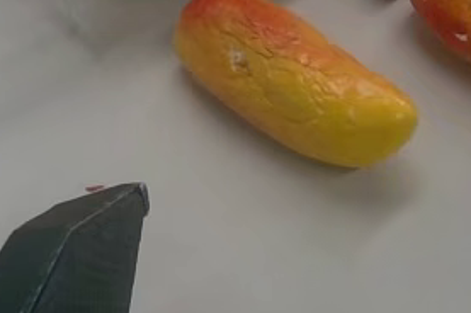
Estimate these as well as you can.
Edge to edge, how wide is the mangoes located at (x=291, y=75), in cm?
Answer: My estimate is 4.2 cm.
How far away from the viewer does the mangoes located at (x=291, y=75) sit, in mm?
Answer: Somewhere near 238 mm.
